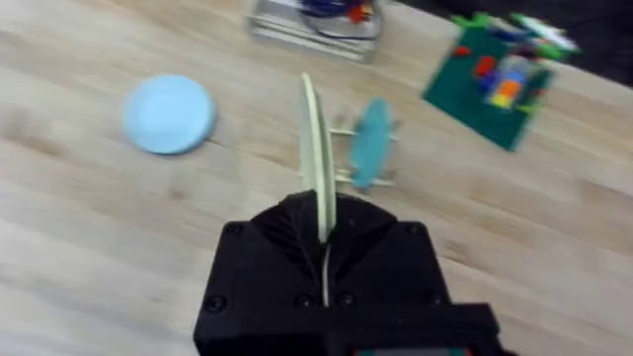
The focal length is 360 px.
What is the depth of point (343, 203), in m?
0.169
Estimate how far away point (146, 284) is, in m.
0.444
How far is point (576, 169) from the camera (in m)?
0.546
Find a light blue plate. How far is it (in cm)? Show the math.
Pixel: (170, 108)
Edges: (124, 114), (215, 114)
Apparent size = 215 − 124 = 91 px
True size ≈ 11.9 cm
Depth = focal length × true size ÷ apparent size = 360 × 11.9 ÷ 91 = 47.1 cm
